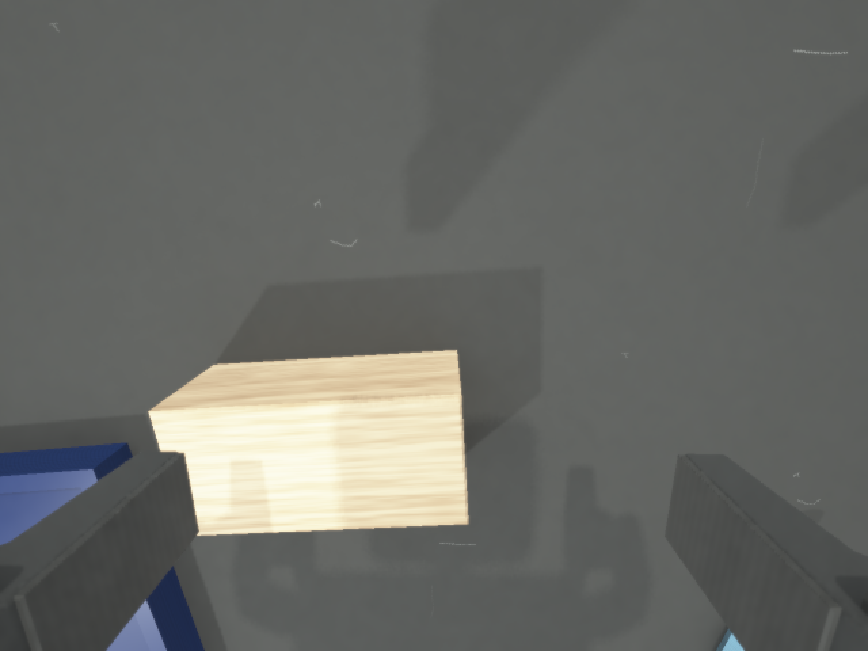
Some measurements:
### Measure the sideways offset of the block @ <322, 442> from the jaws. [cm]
Close to 2.9 cm to the left.

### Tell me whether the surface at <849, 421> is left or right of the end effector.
The answer is right.

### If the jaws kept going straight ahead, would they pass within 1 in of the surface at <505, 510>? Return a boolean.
False

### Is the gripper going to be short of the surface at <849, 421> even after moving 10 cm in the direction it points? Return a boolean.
False

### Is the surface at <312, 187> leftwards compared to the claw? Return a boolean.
True

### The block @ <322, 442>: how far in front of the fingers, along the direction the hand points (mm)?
29 mm in the pointing direction.

